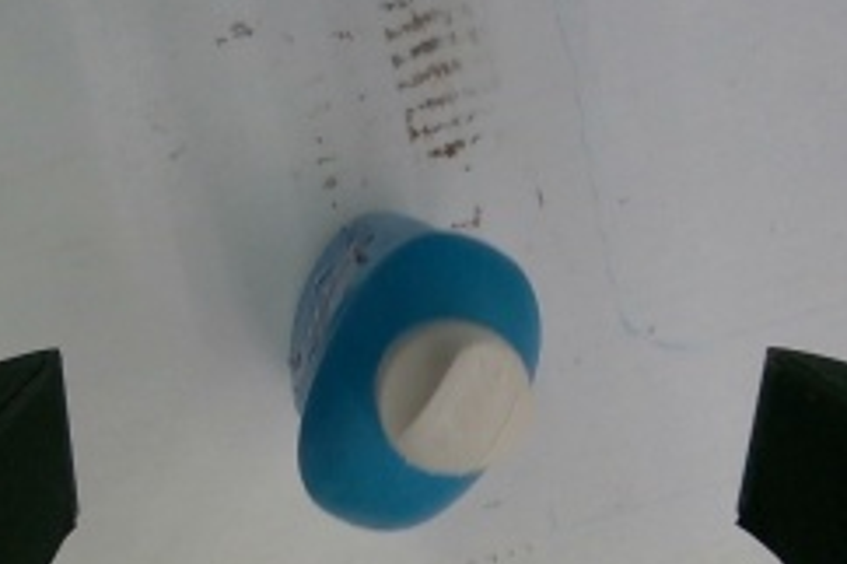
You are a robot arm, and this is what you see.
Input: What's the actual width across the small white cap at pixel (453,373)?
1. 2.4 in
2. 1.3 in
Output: 2. 1.3 in
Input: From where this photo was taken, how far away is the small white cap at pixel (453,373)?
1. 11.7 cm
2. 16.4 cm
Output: 2. 16.4 cm
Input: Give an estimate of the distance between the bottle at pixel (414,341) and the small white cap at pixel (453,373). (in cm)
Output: 1.2 cm
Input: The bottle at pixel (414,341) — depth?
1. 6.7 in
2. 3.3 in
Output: 1. 6.7 in
